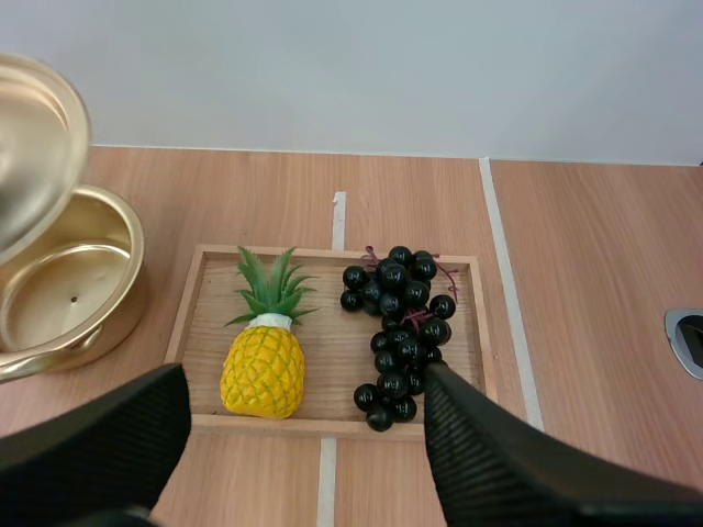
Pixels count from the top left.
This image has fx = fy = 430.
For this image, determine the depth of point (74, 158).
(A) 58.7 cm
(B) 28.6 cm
B
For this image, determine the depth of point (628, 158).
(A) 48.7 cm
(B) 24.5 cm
A
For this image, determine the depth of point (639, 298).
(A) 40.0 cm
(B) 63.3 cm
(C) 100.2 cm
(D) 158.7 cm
A
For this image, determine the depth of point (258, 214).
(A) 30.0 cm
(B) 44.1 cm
B
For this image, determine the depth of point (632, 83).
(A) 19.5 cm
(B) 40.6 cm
B
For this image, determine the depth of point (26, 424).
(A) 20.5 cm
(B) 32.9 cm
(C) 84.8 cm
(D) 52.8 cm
B
